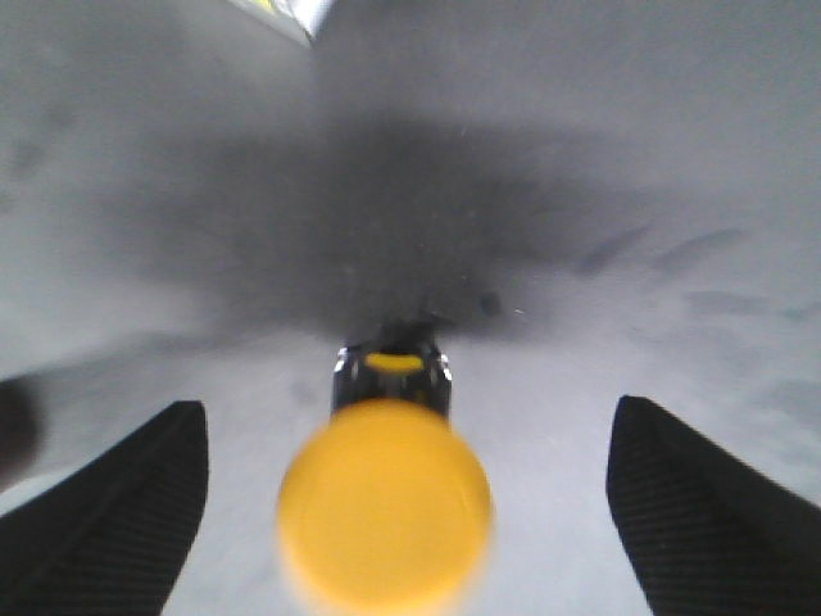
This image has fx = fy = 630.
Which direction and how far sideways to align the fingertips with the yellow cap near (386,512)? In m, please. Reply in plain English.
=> For the fingers to line up with the yellow cap near (386,512), the hand should shift 0.004m left.
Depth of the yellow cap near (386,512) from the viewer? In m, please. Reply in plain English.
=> The camera is separated from the yellow cap near (386,512) by 0.108m.
